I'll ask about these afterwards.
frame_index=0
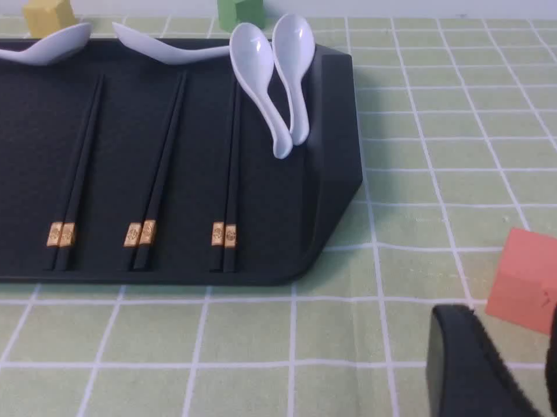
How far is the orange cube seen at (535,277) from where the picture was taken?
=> around 26.1 centimeters
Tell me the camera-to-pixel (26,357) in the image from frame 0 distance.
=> around 28.0 centimeters
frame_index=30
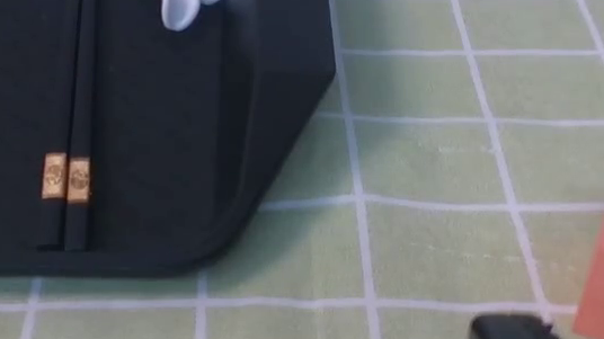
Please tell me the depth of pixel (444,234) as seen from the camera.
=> around 32.5 centimeters
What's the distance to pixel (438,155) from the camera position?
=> around 35.0 centimeters
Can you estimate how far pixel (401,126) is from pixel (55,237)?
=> around 12.6 centimeters
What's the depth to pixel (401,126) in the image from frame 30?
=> around 36.0 centimeters
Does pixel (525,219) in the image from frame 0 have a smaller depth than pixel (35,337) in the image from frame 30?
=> nope
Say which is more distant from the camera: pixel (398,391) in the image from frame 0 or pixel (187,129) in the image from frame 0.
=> pixel (187,129) in the image from frame 0
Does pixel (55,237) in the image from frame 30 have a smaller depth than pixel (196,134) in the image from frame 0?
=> yep
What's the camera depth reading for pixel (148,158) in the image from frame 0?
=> around 39.6 centimeters
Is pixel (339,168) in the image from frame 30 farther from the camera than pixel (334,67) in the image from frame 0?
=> nope
